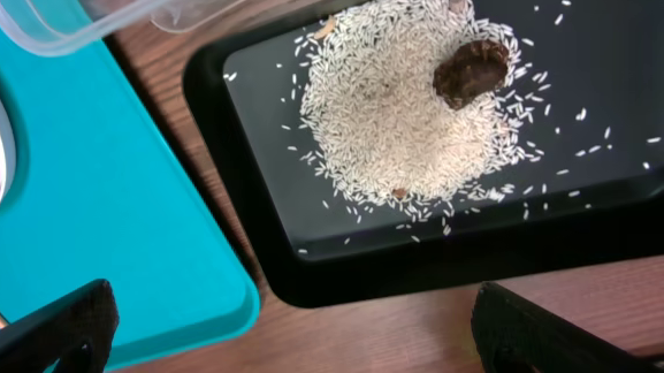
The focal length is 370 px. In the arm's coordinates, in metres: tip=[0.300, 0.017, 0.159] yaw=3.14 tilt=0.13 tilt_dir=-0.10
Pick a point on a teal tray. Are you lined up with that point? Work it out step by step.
Teal tray: at (102, 217)
Where the gripper would land: (326, 117)
Error right in the image ≈ -0.180 m
Error up in the image ≈ -0.094 m
Image right, in the arm's axes = (cos(yaw), sin(yaw)) = (cos(3.14), sin(3.14)) = (-1.000, 0.002)
Image up, in the arm's axes = (-sin(yaw), cos(yaw)) = (-0.002, -1.000)
Move = error right × image right + error up × image up = -0.180 × (-1.000, 0.002) + (-0.094) × (-0.002, -1.000) = (0.180, 0.094) m
Goal = tip + move = (0.300, 0.017) + (0.180, 0.094) = (0.480, 0.111) m
Distance to move = √(0.180² + 0.094²) = 0.203 m
Lined up (within 0.02 m)? 0.203 ≥ 0.02, so no
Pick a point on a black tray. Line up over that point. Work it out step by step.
Black tray: at (598, 51)
Where the gripper would land: (326, 117)
Error right in the image ≈ 0.151 m
Error up in the image ≈ 0.046 m
Image right, in the arm's axes = (cos(yaw), sin(yaw)) = (cos(3.14), sin(3.14)) = (-1.000, 0.002)
Image up, in the arm's axes = (-sin(yaw), cos(yaw)) = (-0.002, -1.000)
Move = error right × image right + error up × image up = 0.151 × (-1.000, 0.002) + 0.046 × (-0.002, -1.000) = (-0.151, -0.046) m
Goal = tip + move = (0.300, 0.017) + (-0.151, -0.046) = (0.149, -0.029) m
Distance to move = √((-0.151)² + (-0.046)²) = 0.158 m
Lined up to begin with (within 0.02 m)? 0.158 ≥ 0.02, so no
